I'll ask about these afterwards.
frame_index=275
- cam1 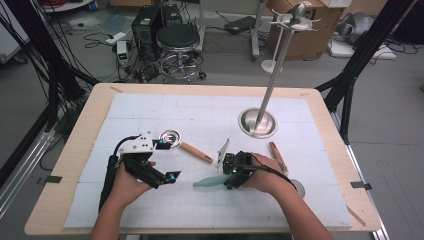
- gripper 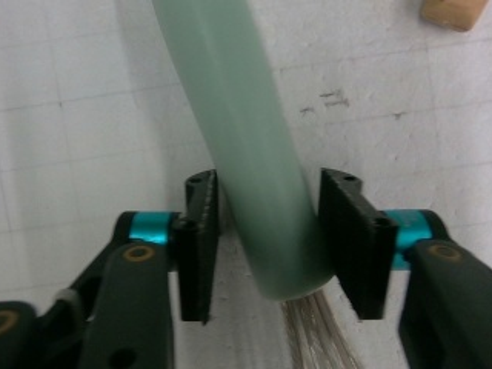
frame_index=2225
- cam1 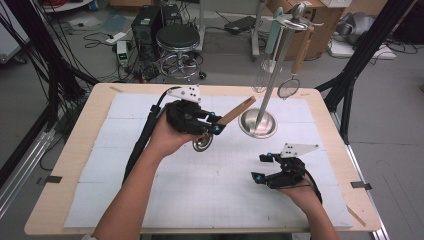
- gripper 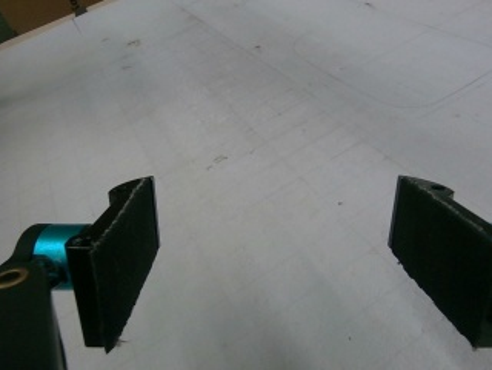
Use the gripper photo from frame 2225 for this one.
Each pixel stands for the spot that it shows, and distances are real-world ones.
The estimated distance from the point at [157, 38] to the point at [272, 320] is thirty-four centimetres.
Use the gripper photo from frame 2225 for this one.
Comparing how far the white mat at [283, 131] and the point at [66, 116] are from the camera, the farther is the point at [66, 116].
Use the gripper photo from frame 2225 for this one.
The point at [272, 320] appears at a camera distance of fifteen centimetres.
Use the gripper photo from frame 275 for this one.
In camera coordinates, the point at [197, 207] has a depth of seven centimetres.
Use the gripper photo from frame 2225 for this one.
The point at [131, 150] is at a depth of twenty-five centimetres.
